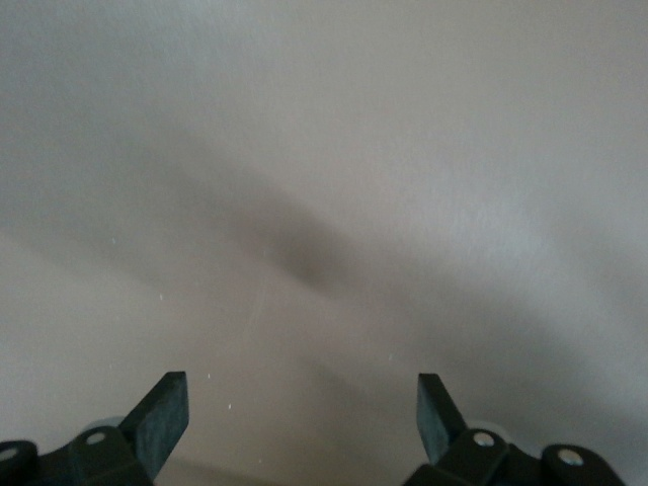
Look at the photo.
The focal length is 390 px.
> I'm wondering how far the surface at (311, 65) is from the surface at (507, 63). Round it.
10 cm
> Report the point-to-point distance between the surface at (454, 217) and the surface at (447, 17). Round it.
10 cm
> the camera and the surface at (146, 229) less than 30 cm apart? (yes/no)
yes
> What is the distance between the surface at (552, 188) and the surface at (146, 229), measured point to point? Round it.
23 cm
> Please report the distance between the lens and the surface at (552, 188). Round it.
22 cm
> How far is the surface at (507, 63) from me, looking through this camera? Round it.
20 cm
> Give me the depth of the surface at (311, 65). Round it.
20 cm
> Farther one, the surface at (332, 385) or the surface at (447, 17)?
the surface at (332, 385)
